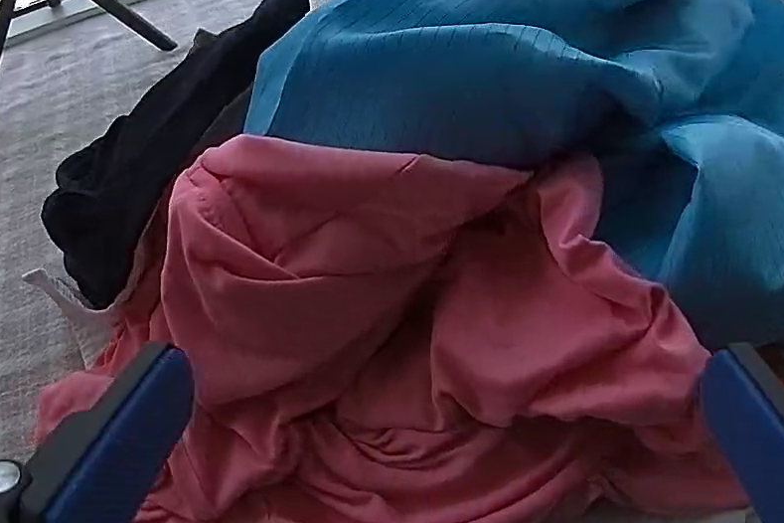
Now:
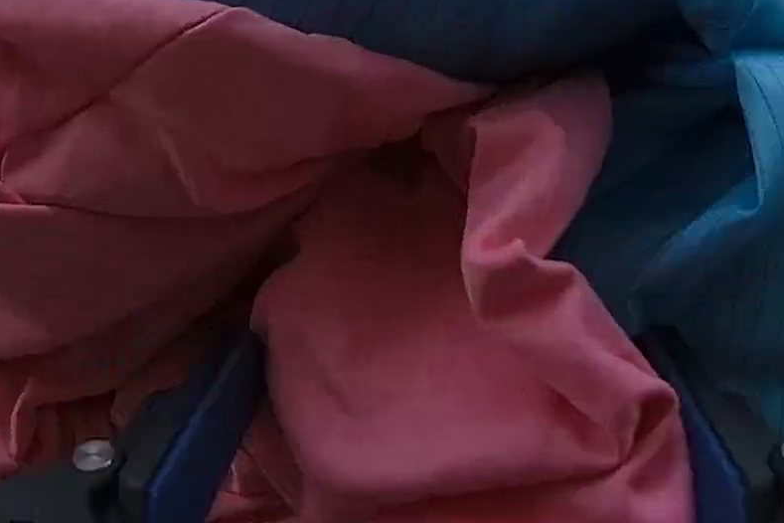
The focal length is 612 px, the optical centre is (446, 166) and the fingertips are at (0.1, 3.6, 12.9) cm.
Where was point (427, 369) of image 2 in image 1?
[543, 314]
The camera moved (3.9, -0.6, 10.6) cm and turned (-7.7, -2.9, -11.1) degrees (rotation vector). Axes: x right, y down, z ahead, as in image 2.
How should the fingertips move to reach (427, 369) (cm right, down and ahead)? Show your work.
In image 1: (543, 314)
Lens distortion: small
Corrected for the turn = (543, 314) rotated by (7.7, 2.9, 11.1) degrees = (550, 249)
Parallax in x = 550 - 427 = 123 px
Pixels from centre = 550 - 446 = 104 px
Depth = (focal length * move right - pixels from centre * move ahead) / parallax = (612 * 3.9 - 104 * 10.6) / 123 = (2386.8 - 1102.4) / 123 = 1284.4 / 123 = 10.4 cm
Right of the camera = (x - centre x) * depth / focal length = (427 - 446) * 10.4 / 612 = -0.3 cm
Down from the camera = (y - centre y) * depth / focal length = (369 - 166) * 10.4 / 612 = 3.4 cm
Offset = (right, down, depth) - fingertips = (-0.3, 3.4, 10.4) - (0.1, 3.6, 12.9) = (-0.4, -0.2, -2.5) cm
Between the fingers? yes
